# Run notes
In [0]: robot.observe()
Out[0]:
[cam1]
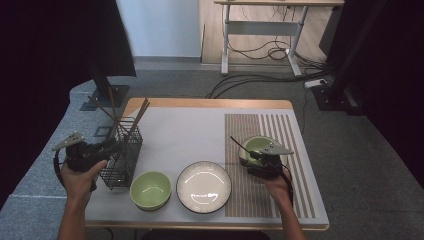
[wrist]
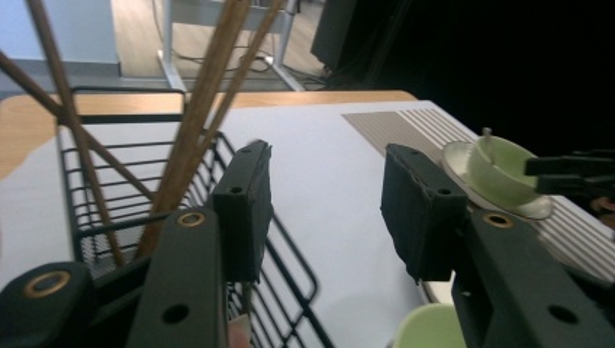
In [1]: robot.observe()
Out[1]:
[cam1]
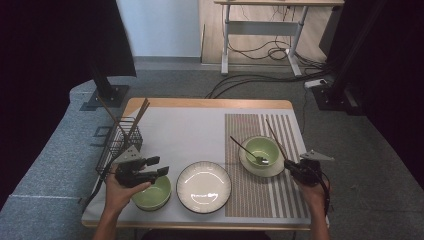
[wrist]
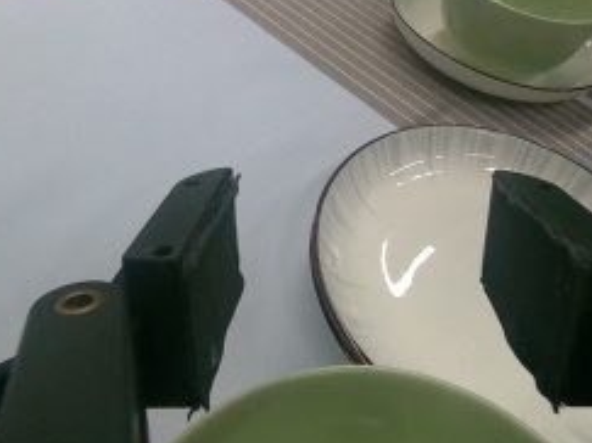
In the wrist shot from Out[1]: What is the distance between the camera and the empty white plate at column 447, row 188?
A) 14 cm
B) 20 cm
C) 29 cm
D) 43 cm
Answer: C) 29 cm
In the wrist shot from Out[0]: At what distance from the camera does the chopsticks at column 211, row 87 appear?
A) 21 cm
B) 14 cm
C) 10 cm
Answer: A) 21 cm
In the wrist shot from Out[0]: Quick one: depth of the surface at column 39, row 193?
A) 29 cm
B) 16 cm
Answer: A) 29 cm
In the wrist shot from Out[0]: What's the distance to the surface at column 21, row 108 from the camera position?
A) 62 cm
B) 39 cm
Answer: B) 39 cm
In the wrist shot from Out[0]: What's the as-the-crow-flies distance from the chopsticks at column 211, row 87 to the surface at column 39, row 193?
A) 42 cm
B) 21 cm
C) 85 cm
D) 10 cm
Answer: B) 21 cm
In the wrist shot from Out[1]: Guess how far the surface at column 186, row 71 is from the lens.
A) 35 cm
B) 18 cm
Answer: A) 35 cm
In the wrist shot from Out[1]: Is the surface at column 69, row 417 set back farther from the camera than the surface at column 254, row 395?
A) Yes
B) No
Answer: B) No
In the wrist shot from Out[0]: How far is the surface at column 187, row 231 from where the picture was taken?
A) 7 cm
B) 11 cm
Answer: A) 7 cm
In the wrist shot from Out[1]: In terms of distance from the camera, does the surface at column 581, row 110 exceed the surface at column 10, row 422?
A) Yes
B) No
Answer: A) Yes
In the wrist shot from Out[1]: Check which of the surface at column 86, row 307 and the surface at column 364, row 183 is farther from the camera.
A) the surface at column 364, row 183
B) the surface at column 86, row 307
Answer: A) the surface at column 364, row 183
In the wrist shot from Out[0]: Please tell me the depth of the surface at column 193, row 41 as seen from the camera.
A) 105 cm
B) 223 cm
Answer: B) 223 cm
